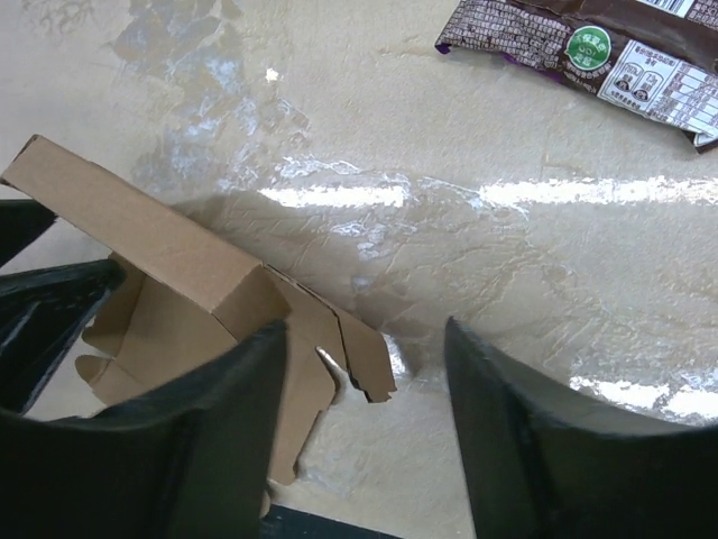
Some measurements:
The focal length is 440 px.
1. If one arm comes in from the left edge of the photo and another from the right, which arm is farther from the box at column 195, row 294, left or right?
right
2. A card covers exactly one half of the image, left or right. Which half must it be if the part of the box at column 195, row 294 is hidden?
left
